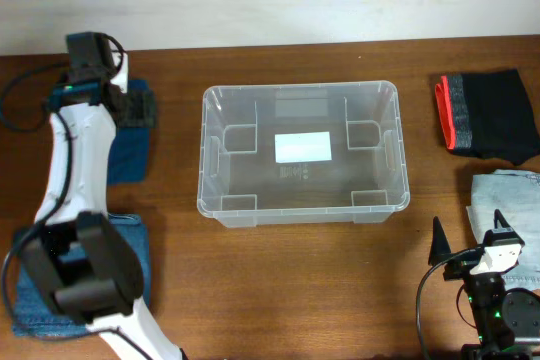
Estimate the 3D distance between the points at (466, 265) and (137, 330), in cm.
47.5
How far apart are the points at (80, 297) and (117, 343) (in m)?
0.105
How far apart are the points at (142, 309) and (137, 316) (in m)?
0.034
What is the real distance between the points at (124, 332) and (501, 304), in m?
0.483
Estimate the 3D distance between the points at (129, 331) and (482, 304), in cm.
49.6
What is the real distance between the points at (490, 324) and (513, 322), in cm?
5.4
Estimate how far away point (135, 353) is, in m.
0.592
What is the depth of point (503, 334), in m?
0.619
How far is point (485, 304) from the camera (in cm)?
68.6
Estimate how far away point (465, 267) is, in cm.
69.5
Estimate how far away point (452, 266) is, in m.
0.702
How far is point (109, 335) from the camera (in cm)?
55.6
